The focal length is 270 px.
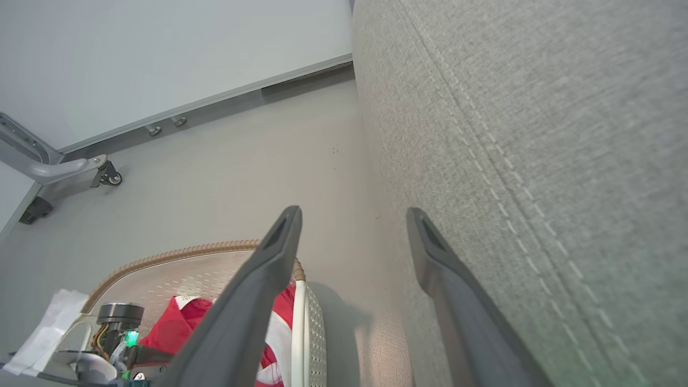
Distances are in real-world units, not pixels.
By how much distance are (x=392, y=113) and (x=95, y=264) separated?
0.74m

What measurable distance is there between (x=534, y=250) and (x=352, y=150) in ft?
1.66

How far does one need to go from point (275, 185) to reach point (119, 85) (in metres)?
0.50

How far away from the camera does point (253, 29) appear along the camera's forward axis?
1.970ft

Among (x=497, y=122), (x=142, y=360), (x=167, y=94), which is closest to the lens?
(x=497, y=122)

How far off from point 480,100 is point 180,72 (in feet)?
2.49

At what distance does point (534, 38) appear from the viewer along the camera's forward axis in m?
0.11

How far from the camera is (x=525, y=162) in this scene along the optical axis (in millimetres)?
90

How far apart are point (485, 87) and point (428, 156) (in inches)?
1.45

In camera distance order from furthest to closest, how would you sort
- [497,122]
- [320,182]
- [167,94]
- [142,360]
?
[167,94]
[320,182]
[142,360]
[497,122]

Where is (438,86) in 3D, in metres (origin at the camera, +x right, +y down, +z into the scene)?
(0.048, -0.053, 0.131)

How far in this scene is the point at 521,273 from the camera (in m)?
0.08

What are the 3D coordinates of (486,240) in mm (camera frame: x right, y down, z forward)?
(51, 17, 93)

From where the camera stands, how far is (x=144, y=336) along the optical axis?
0.36 metres

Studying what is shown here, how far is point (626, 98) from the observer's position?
3.04 inches

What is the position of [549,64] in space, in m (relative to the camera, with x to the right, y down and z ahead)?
(0.078, -0.049, 0.097)

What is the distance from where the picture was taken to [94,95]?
65.2 centimetres

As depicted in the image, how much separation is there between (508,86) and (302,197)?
1.490ft

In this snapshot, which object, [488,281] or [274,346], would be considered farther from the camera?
[274,346]

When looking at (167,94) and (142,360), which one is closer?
(142,360)

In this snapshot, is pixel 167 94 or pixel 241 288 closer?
pixel 241 288

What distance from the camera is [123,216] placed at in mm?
634

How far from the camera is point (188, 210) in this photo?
589mm
